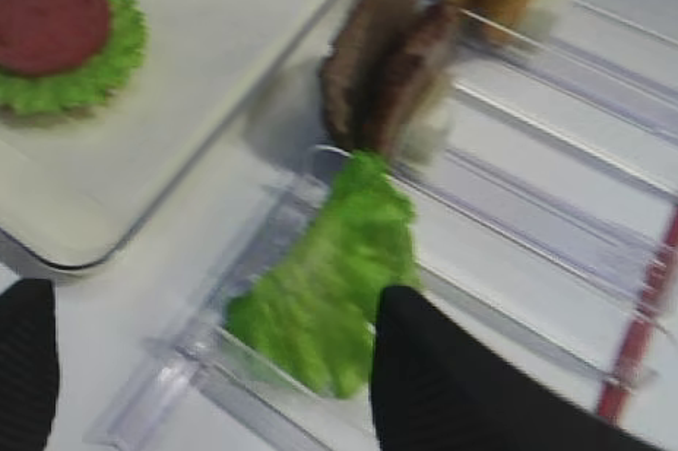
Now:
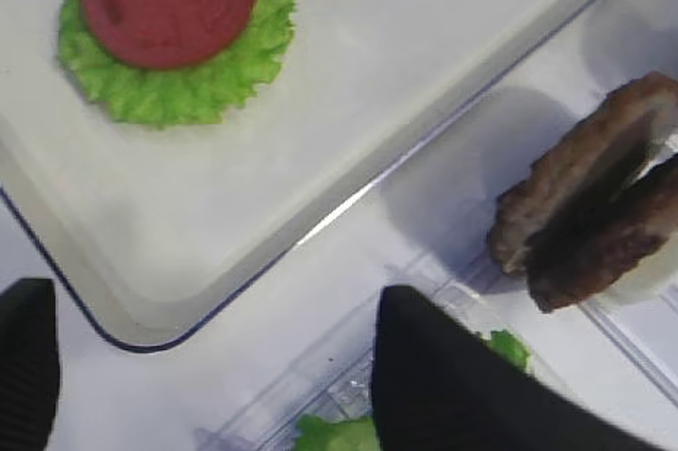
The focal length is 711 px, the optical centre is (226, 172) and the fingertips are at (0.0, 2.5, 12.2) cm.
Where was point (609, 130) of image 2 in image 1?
[368, 6]
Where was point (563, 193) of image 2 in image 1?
[356, 54]
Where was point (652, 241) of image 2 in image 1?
[414, 59]
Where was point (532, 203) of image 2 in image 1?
[339, 62]
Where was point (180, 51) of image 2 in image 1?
[63, 55]
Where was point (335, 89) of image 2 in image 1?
[188, 75]
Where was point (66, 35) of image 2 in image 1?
out of view
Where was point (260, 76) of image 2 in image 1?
[129, 64]
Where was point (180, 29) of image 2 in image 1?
[59, 42]
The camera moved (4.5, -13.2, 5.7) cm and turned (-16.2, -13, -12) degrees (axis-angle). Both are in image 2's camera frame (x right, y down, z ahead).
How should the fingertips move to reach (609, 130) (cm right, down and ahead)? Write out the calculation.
Match in image 1: (368, 6)
Lens distortion: small
Without the rotation = (368, 6) rotated by (16.2, 13, 12) degrees = (638, -192)
Disparity in y = -192 - 130 = -322 px
Pixels from centre = -192 - 172 = -364 px
Depth = (focal length * move down - pixels from centre * move ahead) / disparity = (711 * (-13.2) - (-364) * 5.7) / (-322) = (-9385.2 - (-2074.8)) / (-322) = -7310.4 / (-322) = 22.7 cm
Right of the camera = (x - centre x) * depth / focal length = (609 - 226) * 22.7 / 711 = 12.2 cm
Down from the camera = (y - centre y) * depth / focal length = (130 - 172) * 22.7 / 711 = -1.3 cm
Offset = (right, down, depth) - fingertips = (12.2, -1.3, 22.7) - (0.0, 2.5, 12.2) = (12.2, -3.8, 10.5) cm
Would the fingertips close on that exact spot? no
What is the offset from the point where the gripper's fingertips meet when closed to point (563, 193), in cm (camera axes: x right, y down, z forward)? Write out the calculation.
Match in image 1: (356, 54)
Lens distortion: small
Without the rotation = (356, 54) rotated by (16.2, 13, 12) degrees = (604, -132)
Disparity in y = -132 - 193 = -325 px
Pixels from centre = -132 - 172 = -304 px
Depth = (focal length * move down - pixels from centre * move ahead) / disparity = (711 * (-13.2) - (-304) * 5.7) / (-325) = (-9385.2 - (-1732.8)) / (-325) = -7652.4 / (-325) = 23.5 cm
Right of the camera = (x - centre x) * depth / focal length = (563 - 226) * 23.5 / 711 = 11.1 cm
Down from the camera = (y - centre y) * depth / focal length = (193 - 172) * 23.5 / 711 = 0.7 cm
Offset = (right, down, depth) - fingertips = (11.1, 0.7, 23.5) - (0.0, 2.5, 12.2) = (11.1, -1.8, 11.3) cm
Would the fingertips close on that exact spot? no
